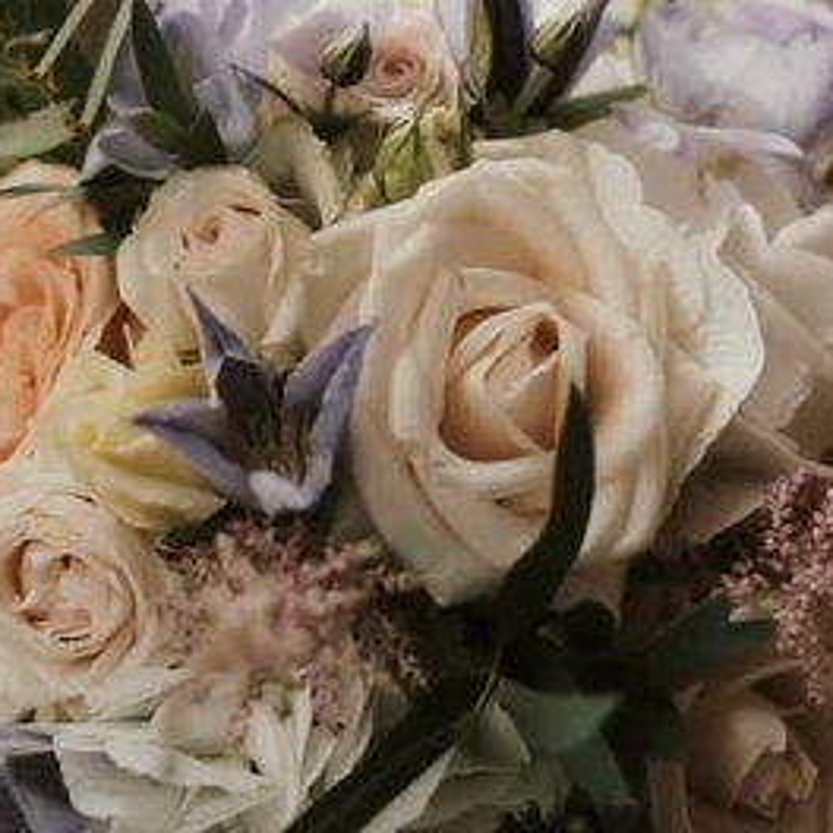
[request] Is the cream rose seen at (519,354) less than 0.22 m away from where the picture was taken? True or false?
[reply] false
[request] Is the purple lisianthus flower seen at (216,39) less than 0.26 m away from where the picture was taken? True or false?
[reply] false
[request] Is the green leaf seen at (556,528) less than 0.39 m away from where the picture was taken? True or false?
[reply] false
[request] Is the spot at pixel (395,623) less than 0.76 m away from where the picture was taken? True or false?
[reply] true
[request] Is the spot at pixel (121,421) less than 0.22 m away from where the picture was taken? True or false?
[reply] false
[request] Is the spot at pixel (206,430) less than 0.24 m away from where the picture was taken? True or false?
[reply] false
